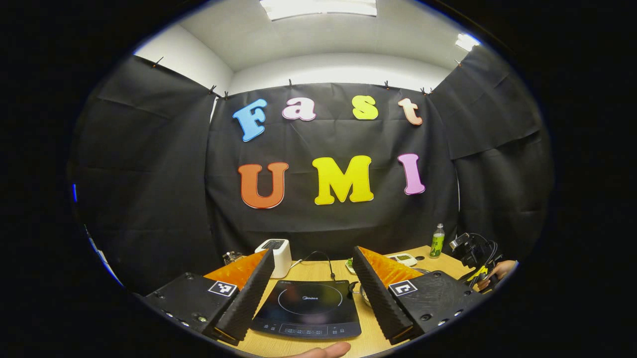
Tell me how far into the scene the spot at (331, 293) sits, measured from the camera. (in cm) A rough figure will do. Depth: 38 centimeters.
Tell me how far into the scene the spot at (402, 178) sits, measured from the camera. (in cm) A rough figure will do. Depth: 87 centimeters.
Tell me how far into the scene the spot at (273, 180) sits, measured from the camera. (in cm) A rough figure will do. Depth: 91 centimeters.
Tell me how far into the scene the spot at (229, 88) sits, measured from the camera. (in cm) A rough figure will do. Depth: 151 centimeters.
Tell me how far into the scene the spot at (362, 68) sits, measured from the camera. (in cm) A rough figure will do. Depth: 123 centimeters.
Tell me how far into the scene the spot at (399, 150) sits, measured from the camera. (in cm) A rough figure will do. Depth: 91 centimeters.
